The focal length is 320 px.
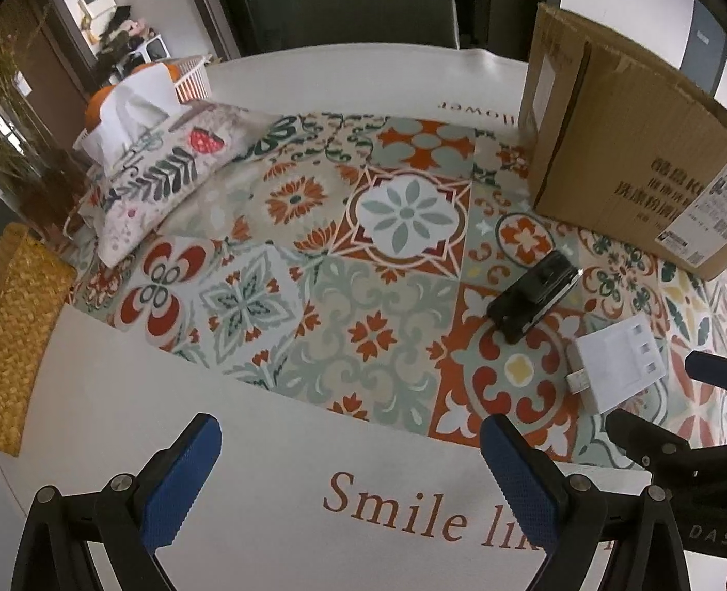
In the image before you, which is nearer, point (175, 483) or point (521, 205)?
point (175, 483)

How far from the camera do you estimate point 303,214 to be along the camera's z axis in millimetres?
243

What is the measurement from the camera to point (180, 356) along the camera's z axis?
20.0 cm

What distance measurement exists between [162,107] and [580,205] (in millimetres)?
384

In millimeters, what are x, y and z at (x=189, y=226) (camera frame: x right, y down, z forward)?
(-162, -69, 262)

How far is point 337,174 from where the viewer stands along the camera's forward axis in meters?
0.27

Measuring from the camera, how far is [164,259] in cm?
24.8

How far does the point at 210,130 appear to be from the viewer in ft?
0.84

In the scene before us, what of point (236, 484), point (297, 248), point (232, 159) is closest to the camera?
point (236, 484)

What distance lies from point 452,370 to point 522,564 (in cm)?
13.2

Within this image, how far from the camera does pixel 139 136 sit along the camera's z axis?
0.757ft

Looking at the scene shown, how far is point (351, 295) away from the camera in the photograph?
208 millimetres

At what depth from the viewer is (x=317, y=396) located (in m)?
0.18

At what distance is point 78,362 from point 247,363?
20.1 centimetres

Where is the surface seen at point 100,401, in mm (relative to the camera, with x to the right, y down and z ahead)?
(-224, 84, 190)

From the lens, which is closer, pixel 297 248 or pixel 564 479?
pixel 564 479

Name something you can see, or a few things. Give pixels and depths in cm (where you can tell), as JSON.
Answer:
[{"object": "woven yellow box", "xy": [8, 332]}, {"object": "floral tissue pouch", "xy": [162, 177], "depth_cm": 24.0}]

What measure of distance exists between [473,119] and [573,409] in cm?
29.9
